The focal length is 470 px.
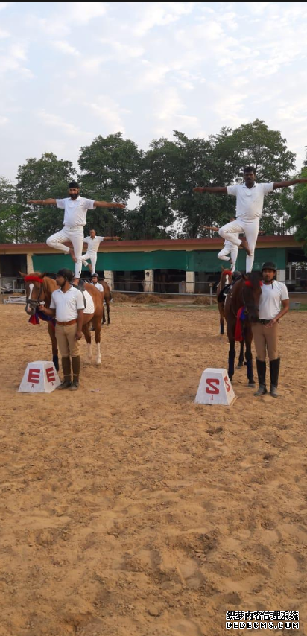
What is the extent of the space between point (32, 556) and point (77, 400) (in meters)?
3.82

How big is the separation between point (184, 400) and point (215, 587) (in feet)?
13.5

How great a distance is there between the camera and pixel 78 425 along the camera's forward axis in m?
5.99

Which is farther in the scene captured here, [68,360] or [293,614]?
[68,360]

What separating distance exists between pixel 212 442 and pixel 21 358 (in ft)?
20.1

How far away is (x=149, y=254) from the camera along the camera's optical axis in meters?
28.7

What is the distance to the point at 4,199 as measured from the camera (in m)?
43.1

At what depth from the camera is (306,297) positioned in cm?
2741

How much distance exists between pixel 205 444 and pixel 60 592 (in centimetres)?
266

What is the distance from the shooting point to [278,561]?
3225mm

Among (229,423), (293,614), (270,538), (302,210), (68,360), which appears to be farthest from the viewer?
(302,210)

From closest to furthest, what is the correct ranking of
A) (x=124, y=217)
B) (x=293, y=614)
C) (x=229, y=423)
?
(x=293, y=614), (x=229, y=423), (x=124, y=217)

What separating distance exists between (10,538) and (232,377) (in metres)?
5.42

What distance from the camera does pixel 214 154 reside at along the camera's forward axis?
3500 cm

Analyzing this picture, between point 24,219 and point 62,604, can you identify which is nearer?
point 62,604

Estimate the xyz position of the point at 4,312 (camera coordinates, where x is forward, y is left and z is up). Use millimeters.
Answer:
(20016, 6396, 240)

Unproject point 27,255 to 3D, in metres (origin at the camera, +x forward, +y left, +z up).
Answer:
(31.81, 8.59, 4.31)

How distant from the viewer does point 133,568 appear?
3162 mm

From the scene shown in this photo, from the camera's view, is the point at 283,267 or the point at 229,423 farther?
the point at 283,267

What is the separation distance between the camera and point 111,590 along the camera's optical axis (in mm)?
2949

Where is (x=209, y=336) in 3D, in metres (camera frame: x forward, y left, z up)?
(13.41, -1.60, -0.53)

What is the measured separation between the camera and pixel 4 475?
15.1 feet

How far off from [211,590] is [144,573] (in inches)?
18.1
